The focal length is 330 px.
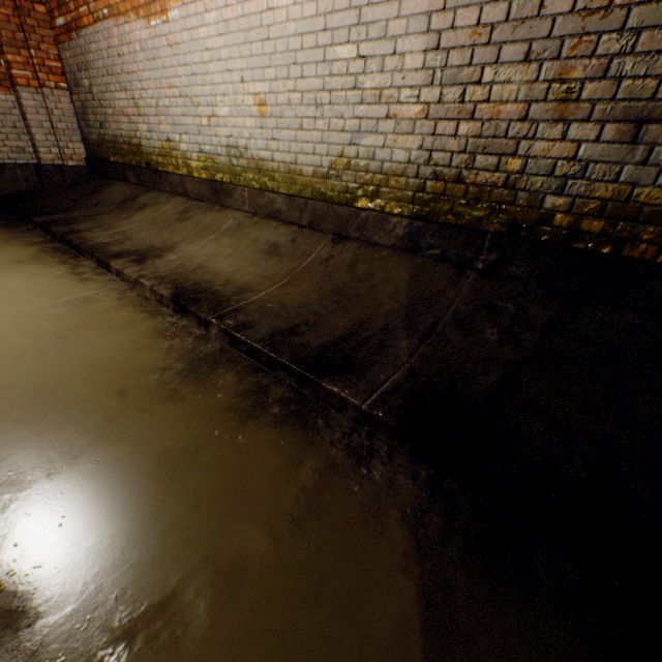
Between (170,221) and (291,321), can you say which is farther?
(170,221)

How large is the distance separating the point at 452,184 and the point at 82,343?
8.74ft

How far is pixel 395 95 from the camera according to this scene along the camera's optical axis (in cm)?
235

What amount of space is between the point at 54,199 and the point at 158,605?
21.0 ft

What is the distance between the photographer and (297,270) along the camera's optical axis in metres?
2.71

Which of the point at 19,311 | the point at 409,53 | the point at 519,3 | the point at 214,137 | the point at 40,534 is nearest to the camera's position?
the point at 40,534

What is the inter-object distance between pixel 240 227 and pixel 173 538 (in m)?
2.91

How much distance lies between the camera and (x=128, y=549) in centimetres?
107

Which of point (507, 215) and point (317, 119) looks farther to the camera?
point (317, 119)

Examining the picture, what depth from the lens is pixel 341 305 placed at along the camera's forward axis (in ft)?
7.59

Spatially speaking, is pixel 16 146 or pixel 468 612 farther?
pixel 16 146

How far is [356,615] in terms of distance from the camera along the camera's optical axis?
95cm

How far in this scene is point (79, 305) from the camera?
2.51 metres

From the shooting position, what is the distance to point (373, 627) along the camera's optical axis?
93 centimetres

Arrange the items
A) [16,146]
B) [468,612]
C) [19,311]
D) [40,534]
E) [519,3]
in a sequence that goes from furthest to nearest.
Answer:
1. [16,146]
2. [19,311]
3. [519,3]
4. [40,534]
5. [468,612]

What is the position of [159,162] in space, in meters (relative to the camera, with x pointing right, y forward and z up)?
(-2.38, 4.60, 2.34)

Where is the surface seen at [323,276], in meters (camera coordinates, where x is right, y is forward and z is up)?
(-0.06, 2.59, 0.43)

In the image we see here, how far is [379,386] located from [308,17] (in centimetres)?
285

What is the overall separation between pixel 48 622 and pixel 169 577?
30 cm

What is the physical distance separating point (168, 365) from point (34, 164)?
6.30 meters

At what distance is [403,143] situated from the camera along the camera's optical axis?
2.43 metres

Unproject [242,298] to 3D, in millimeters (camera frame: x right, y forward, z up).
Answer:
(-655, 2451, 241)

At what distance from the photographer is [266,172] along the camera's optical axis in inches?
134
